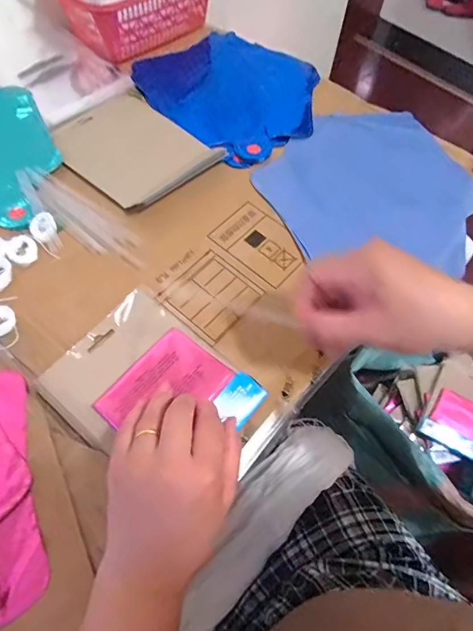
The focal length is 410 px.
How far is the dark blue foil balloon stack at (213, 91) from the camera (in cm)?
54.9
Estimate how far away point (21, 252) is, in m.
0.386
